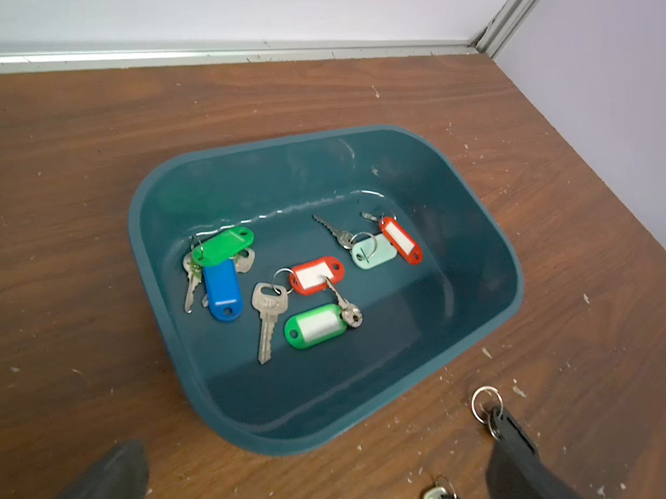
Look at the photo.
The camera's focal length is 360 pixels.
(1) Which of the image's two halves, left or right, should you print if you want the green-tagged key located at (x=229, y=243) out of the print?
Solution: right
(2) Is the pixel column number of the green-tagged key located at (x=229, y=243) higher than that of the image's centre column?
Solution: no
